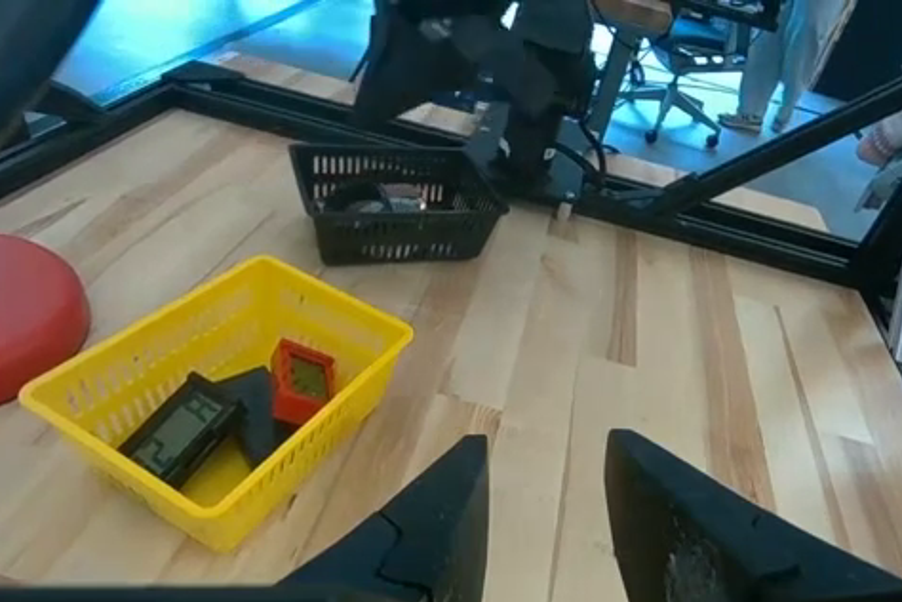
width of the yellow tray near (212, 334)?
Around 14.9 centimetres, I'd say.
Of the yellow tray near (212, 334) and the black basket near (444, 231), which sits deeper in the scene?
The farther one is the black basket.
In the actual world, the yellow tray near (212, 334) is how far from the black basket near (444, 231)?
About 19.9 centimetres.
